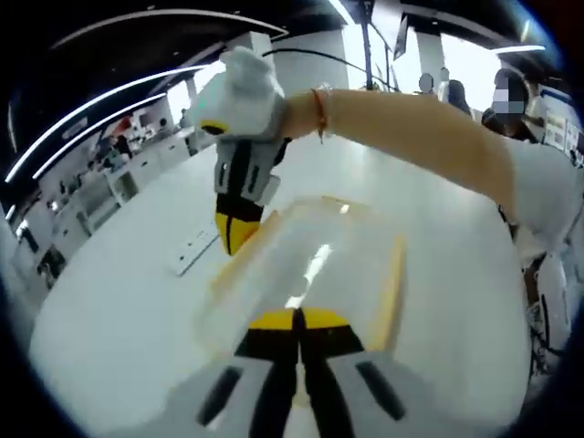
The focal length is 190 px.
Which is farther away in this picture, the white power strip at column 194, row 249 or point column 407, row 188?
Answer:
Point column 407, row 188.
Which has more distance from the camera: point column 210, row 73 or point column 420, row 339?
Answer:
Point column 210, row 73.
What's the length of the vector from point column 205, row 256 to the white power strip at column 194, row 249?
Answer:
3.7 cm.
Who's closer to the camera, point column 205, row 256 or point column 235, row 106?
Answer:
Point column 235, row 106.
